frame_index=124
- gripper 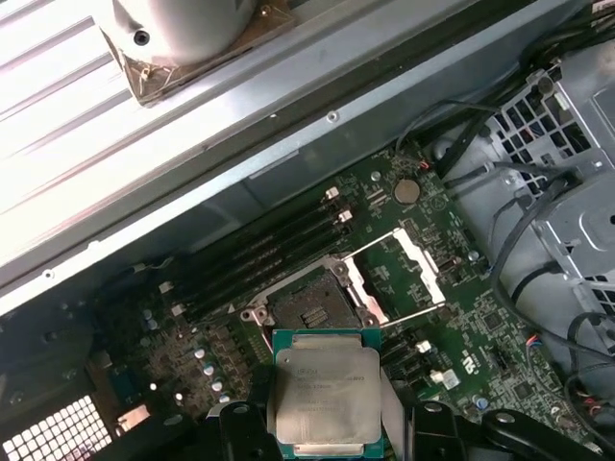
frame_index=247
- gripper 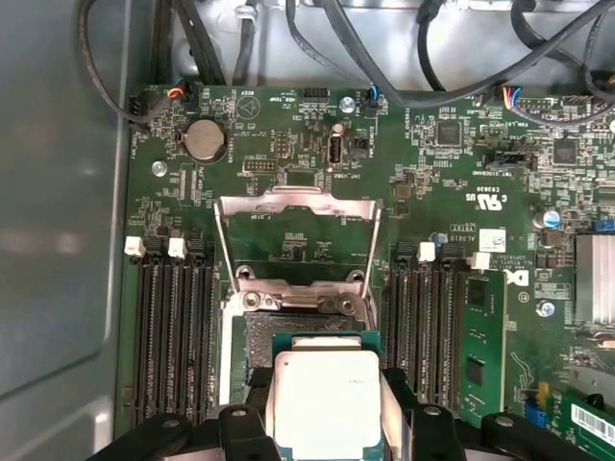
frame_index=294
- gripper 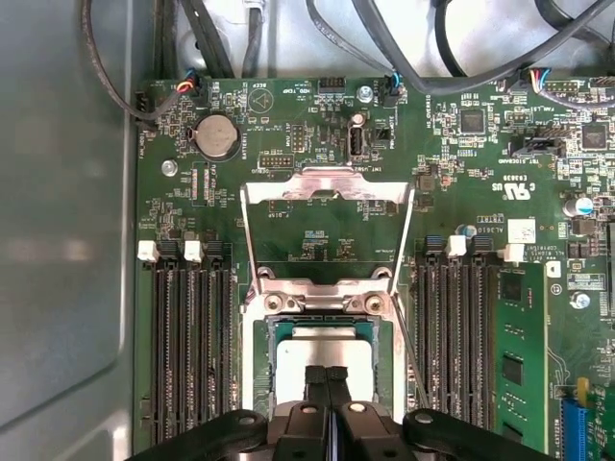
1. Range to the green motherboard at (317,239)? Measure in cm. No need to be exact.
18 cm
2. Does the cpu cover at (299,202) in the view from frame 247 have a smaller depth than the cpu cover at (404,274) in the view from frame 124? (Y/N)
Y
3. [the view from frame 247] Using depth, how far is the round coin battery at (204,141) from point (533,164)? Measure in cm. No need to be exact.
16 cm
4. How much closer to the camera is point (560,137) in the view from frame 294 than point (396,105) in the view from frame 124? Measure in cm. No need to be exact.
4 cm
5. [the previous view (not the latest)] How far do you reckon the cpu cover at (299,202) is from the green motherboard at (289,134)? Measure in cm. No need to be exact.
3 cm
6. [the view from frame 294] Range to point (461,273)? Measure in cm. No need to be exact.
17 cm
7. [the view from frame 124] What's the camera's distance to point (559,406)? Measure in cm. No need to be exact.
29 cm
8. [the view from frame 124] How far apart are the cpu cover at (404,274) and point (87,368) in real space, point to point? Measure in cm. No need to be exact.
25 cm
